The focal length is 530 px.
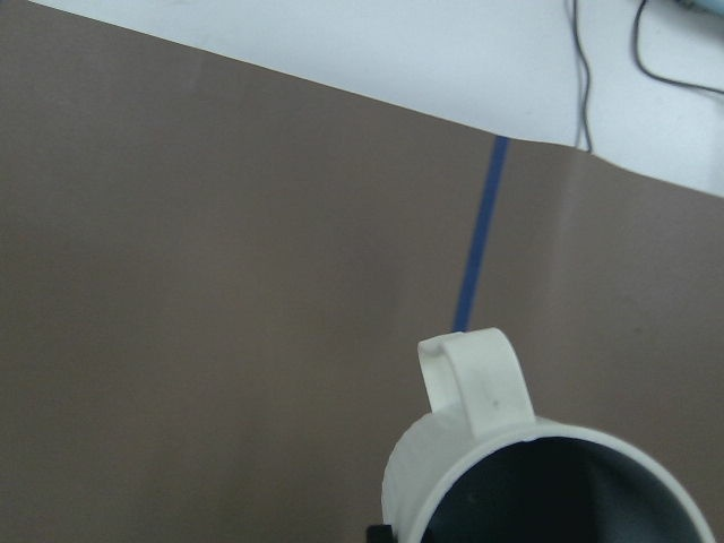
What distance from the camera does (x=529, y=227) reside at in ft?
1.152

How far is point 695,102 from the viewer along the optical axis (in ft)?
1.467

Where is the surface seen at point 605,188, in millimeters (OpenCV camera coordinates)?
(162, -58, 351)

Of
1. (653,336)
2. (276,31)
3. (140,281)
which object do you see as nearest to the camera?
(653,336)

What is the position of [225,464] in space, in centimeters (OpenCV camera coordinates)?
(-8.9, 12.4, 34.2)

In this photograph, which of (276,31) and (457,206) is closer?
(457,206)

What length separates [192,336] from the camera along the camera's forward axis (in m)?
0.356

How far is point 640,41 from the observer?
45.9cm

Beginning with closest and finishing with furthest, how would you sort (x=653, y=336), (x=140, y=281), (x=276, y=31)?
(x=653, y=336) < (x=140, y=281) < (x=276, y=31)

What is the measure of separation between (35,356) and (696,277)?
0.445m

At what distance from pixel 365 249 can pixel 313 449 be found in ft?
0.444

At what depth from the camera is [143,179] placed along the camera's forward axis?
0.374 m

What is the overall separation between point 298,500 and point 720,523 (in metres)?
0.259

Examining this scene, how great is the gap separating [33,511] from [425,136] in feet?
1.199

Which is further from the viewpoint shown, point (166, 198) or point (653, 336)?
point (166, 198)

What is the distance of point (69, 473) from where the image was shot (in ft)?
1.145

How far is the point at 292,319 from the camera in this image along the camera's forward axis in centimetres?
35.3

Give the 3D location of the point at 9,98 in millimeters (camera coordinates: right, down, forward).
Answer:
(-264, -132, 392)

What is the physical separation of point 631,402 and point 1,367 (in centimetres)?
42.1

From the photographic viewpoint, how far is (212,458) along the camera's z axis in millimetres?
344

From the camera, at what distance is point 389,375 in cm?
34.3

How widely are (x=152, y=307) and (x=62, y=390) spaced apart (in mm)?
82

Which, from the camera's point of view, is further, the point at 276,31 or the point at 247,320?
the point at 276,31
